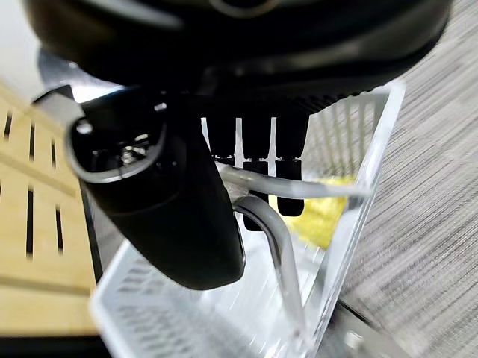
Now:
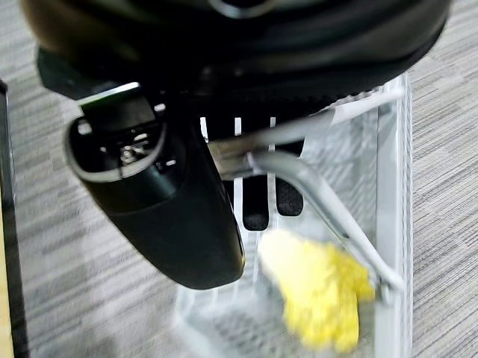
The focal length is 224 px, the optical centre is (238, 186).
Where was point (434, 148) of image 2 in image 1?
[456, 100]
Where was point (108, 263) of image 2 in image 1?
hidden
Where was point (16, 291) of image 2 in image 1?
hidden
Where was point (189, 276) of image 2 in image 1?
on the gripper
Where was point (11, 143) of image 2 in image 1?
hidden
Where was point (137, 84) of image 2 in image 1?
on the gripper
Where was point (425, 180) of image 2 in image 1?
[453, 130]
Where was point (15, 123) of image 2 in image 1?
hidden
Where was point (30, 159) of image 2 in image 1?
hidden
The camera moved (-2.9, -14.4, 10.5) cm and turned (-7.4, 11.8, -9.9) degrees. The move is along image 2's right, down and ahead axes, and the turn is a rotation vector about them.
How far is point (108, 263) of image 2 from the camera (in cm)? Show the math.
Match in image 1: hidden, so can't triangulate
Estimated depth ≈ 63.9 cm
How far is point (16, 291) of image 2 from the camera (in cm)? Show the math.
Match in image 1: hidden, so can't triangulate
Estimated depth ≈ 61.2 cm
